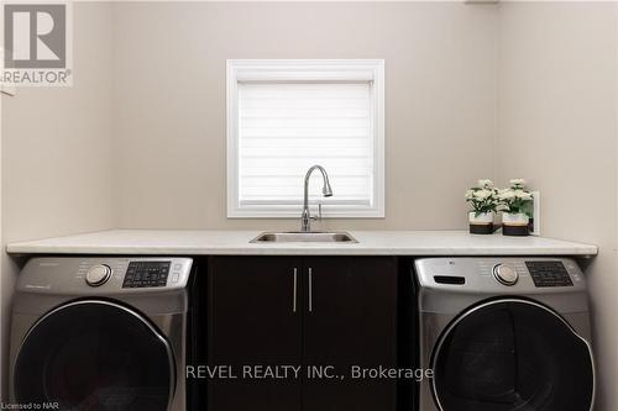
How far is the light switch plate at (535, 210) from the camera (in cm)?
174.9
